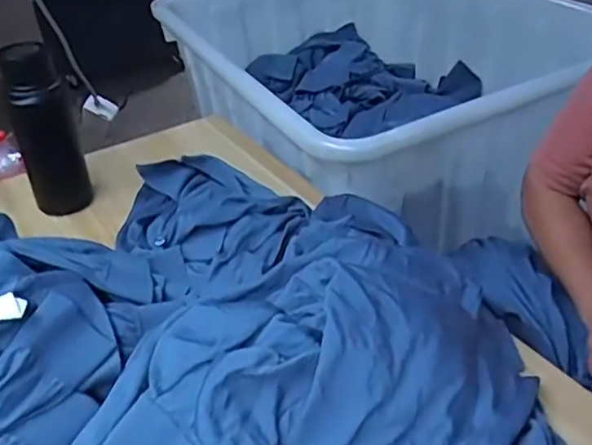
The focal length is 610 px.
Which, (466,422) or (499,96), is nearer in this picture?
(466,422)

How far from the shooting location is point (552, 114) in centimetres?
100.5

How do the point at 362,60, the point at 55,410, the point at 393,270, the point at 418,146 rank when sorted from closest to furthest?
the point at 55,410
the point at 393,270
the point at 418,146
the point at 362,60

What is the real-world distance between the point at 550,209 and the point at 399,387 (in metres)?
0.345

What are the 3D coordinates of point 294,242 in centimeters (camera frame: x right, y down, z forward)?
(-0.1, 2.3, 72.0)

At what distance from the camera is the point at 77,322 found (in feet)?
1.983

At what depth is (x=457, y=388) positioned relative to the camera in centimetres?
54.6

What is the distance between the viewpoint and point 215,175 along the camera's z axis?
926 mm

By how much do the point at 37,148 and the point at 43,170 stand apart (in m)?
0.036

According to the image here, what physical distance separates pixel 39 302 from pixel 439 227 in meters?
0.698

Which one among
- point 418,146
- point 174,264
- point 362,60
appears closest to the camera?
point 174,264

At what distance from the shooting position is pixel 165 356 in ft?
1.803

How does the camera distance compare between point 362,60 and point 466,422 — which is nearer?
point 466,422

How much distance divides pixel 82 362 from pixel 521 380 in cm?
42.5

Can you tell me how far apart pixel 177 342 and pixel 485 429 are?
0.932ft

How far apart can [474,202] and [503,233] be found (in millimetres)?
107

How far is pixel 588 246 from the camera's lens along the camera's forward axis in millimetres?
730

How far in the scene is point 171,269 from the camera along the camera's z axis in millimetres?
750

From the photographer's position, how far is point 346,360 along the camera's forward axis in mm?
523

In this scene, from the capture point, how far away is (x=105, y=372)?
600 mm

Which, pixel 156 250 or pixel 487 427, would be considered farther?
pixel 156 250

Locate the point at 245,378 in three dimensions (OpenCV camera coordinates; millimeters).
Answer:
(-42, 130, 518)

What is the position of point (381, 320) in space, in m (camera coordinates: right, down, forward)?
(0.076, 0.086, 0.542)
